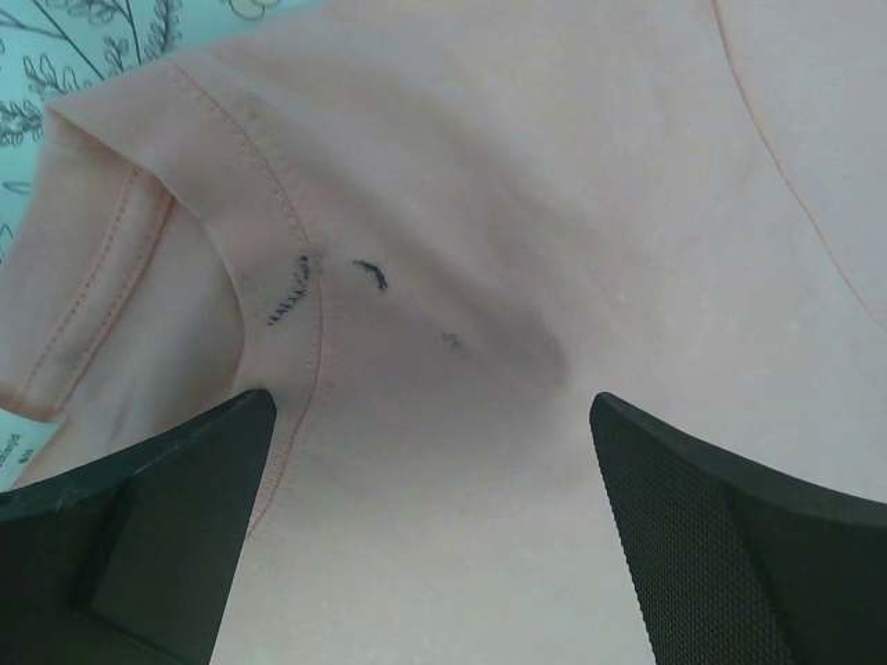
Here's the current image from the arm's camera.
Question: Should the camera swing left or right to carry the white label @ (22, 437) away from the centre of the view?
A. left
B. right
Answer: B

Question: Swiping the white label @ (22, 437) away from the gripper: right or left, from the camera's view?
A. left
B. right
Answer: A

